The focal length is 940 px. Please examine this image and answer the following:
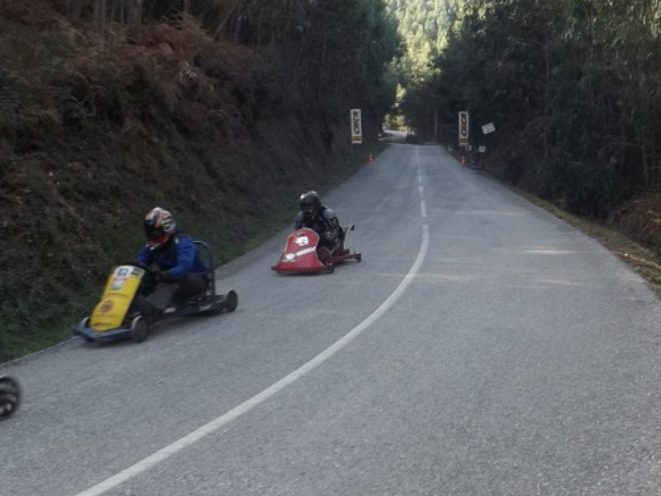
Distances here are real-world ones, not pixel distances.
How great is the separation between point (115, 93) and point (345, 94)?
47.0 m

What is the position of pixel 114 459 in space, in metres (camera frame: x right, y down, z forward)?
(-1.42, 1.40, 6.53)

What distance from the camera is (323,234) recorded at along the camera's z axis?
54.1 ft

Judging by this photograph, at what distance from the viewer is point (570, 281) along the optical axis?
565 inches

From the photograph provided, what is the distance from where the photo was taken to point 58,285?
13274 millimetres

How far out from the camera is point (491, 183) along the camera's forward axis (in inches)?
1759

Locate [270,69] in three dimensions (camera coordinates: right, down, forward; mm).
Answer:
(-2230, -6741, 35651)

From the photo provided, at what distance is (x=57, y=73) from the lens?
719 inches

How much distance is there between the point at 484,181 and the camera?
4521 centimetres

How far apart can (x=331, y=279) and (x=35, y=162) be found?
5.19m

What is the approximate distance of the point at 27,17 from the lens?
25358 mm

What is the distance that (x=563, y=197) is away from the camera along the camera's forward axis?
121ft

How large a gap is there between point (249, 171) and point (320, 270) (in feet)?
45.5

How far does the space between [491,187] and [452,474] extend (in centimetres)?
3625

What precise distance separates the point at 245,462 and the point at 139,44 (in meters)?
19.6

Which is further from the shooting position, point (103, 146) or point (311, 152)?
point (311, 152)

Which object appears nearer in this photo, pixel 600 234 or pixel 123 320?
pixel 123 320

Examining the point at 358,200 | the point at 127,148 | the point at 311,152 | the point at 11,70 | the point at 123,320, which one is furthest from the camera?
the point at 311,152

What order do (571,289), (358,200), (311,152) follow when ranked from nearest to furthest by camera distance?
(571,289) → (358,200) → (311,152)

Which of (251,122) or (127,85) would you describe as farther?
(251,122)

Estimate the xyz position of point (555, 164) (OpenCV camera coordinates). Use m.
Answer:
(9.03, -3.33, 36.85)

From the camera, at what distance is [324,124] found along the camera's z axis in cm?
5142

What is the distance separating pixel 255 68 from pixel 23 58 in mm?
16223
